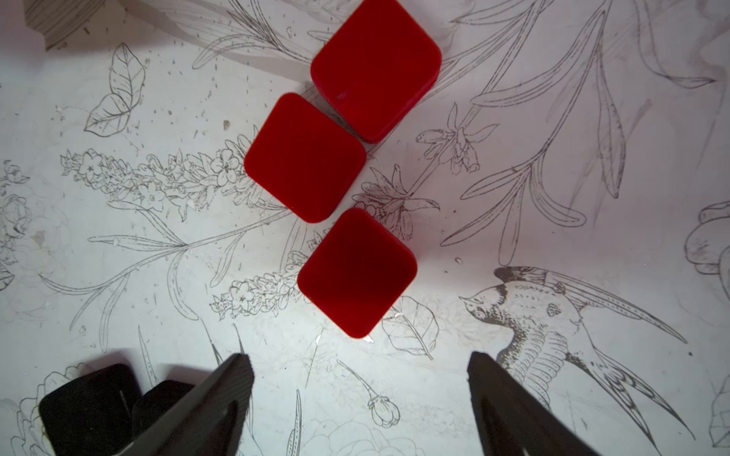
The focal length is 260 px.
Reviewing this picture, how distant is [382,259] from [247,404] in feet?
0.284

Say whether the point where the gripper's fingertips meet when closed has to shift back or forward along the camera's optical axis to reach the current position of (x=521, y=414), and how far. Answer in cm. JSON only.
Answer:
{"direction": "back", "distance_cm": 2.7}

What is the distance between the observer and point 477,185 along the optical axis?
0.157 meters

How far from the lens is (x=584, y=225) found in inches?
5.96

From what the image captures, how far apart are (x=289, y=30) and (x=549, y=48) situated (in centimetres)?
15.7

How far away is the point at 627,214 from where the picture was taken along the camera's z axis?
14.8 centimetres

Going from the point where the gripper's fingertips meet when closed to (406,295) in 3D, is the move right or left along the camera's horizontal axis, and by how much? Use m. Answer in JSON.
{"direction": "right", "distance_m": 0.031}

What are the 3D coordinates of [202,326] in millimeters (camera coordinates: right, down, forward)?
(-115, 70, 188)

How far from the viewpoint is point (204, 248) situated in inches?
7.23

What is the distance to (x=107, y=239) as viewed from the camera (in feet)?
0.634

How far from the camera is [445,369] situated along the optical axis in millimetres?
168

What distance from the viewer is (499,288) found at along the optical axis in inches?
6.30

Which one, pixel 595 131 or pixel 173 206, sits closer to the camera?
pixel 595 131

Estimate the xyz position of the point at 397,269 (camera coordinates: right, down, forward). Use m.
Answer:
(0.022, 0.024, 0.144)

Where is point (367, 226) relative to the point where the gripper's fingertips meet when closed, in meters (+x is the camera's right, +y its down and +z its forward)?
(0.004, -0.050, 0.051)

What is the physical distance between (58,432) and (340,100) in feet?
0.945

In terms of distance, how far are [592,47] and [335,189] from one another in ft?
0.534

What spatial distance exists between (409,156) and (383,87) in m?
0.041

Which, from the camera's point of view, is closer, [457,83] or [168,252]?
[457,83]

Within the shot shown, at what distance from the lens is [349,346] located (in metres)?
0.175

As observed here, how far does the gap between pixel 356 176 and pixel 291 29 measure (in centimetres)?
9.8

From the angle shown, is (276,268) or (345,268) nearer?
(345,268)

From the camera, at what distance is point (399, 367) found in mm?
172

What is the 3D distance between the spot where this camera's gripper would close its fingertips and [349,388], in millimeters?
100

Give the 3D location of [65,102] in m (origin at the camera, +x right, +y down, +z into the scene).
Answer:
(-0.217, -0.084, 0.189)
